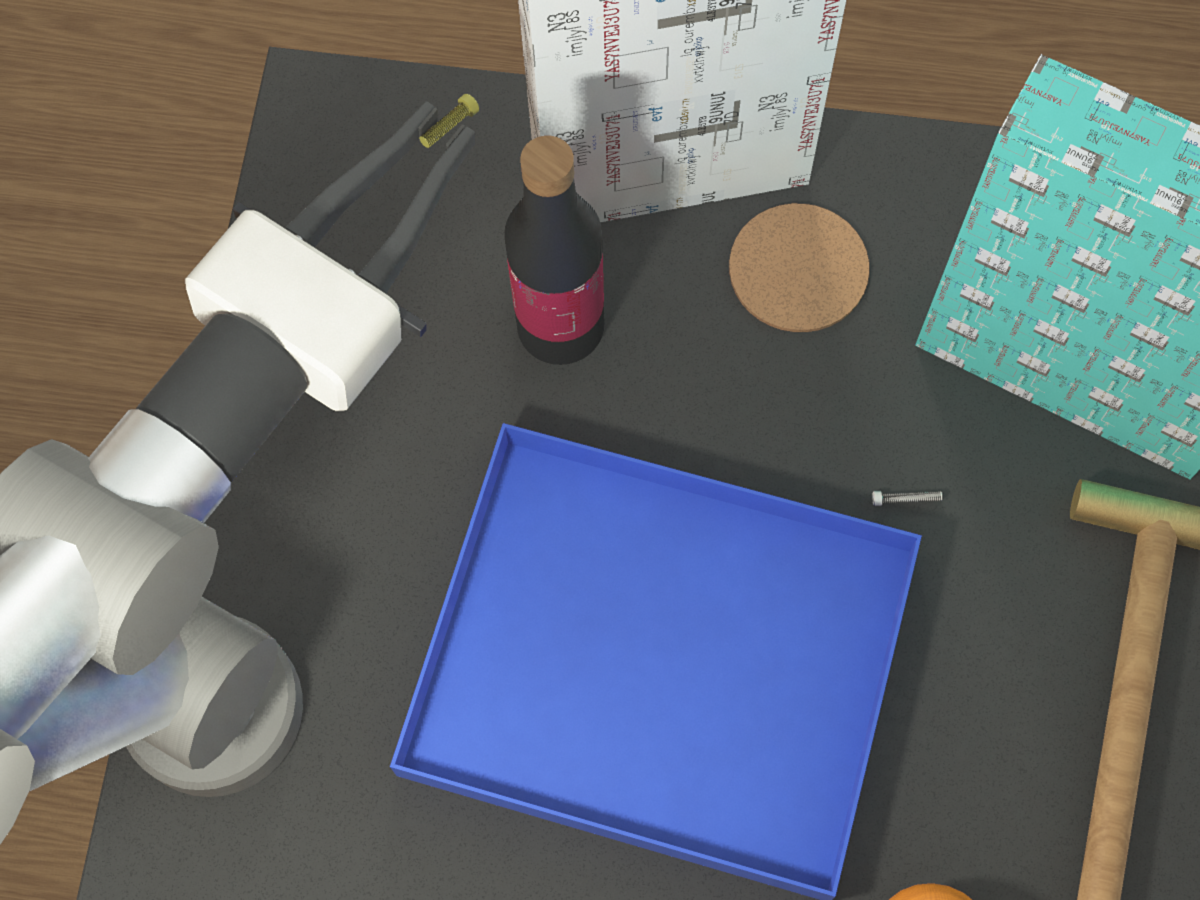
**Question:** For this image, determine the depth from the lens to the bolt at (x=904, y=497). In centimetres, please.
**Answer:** roughly 117.1 cm

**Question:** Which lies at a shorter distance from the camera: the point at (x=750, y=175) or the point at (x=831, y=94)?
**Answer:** the point at (x=750, y=175)

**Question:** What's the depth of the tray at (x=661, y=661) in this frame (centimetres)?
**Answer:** roughly 114.0 cm

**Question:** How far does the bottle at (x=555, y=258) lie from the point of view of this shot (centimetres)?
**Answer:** roughly 107.1 cm

